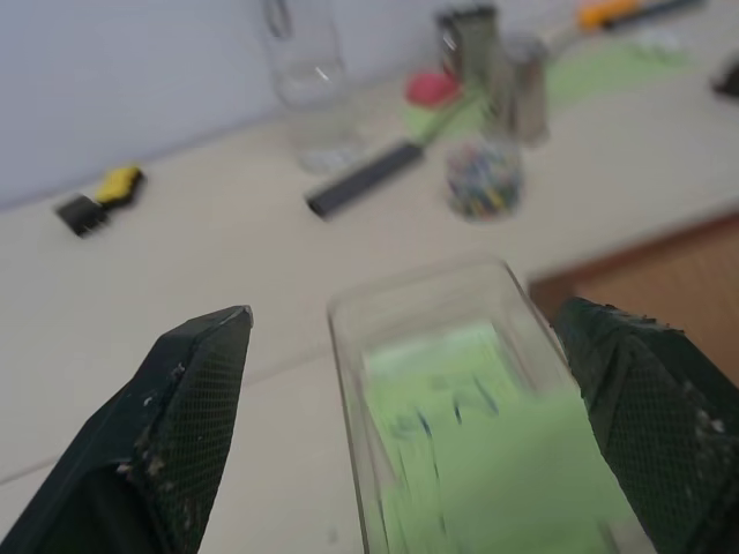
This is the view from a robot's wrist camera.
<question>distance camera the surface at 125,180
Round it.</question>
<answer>Somewhere near 0.50 m.</answer>
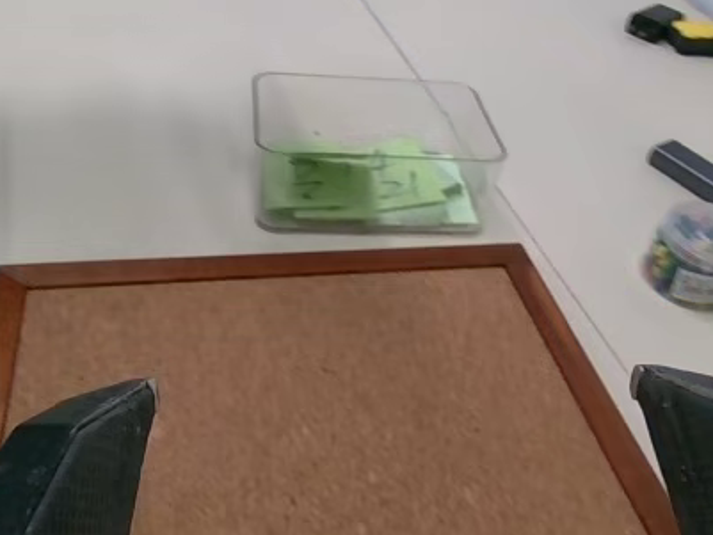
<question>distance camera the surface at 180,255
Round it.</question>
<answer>Somewhere near 0.38 m.</answer>
